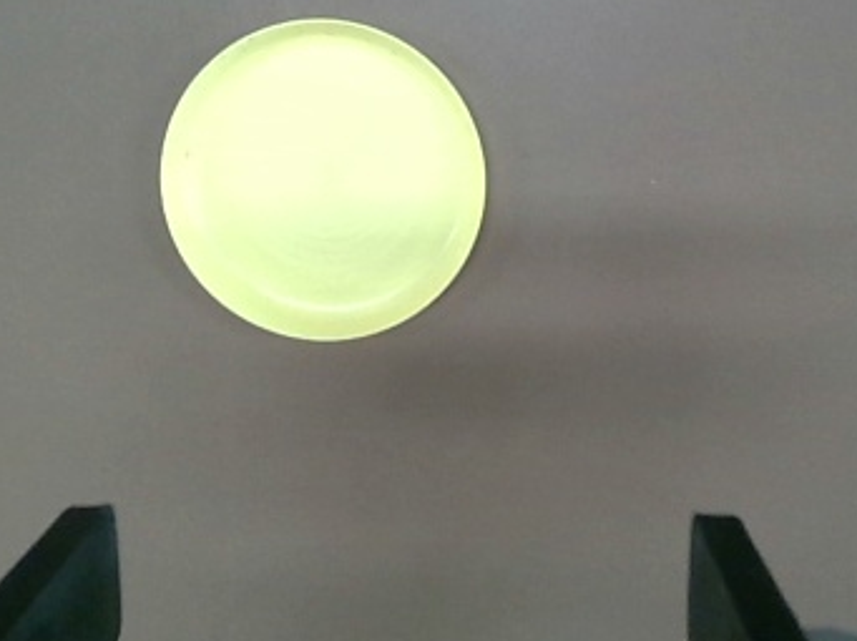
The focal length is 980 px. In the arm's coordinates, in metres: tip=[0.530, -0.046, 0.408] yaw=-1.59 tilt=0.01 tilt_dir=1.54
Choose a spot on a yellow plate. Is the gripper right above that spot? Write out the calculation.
Yellow plate: at (325, 179)
Going straight down, the gripper lands at: (458, 202)
Offset right in the image ≈ -0.077 m
Offset up in the image ≈ 0.014 m
Image right, in the arm's axes = (cos(yaw), sin(yaw)) = (cos(-1.59), sin(-1.59)) = (-0.019, -1.000)
Image up, in the arm's axes = (-sin(yaw), cos(yaw)) = (1.000, -0.019)
Move = offset right × image right + offset up × image up = -0.077 × (-0.019, -1.000) + 0.014 × (1.000, -0.019) = (0.015, 0.077) m
Goal = tip + move = (0.530, -0.046) + (0.015, 0.077) = (0.545, 0.031) m
Length of the move = √(0.015² + 0.077²) = 0.078 m
Lined up (within 0.02 m)? 0.078 ≥ 0.02, so no
